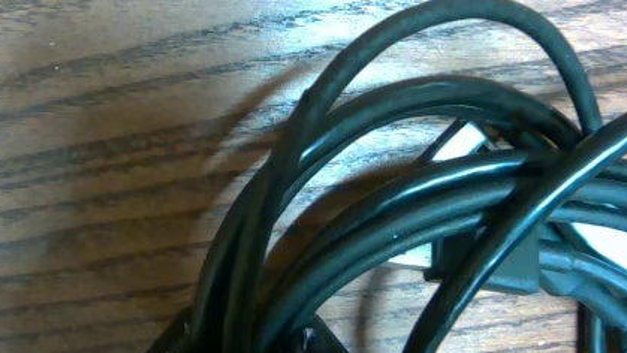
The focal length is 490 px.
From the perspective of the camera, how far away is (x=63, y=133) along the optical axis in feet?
0.283

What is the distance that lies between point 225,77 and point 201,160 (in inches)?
0.66

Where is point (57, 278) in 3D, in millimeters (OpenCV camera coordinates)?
(-49, 20, 89)

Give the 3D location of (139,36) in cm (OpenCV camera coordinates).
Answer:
(-3.3, -2.6, 8.7)

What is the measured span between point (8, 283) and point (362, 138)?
0.074 metres

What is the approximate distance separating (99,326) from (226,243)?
34 mm

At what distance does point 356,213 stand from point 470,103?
29mm

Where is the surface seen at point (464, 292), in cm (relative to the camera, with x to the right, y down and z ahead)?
(2.6, 2.0, 8.8)

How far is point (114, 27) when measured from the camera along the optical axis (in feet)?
0.283

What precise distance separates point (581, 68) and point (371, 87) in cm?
4.1

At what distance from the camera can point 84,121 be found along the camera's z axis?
0.087m

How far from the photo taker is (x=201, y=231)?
9.4 centimetres

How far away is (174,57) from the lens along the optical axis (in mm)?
89

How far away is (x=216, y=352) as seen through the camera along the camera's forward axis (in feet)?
0.274

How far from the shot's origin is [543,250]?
0.318 ft

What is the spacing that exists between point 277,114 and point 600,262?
0.224 ft

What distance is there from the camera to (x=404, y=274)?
0.103m

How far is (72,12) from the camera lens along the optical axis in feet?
0.277
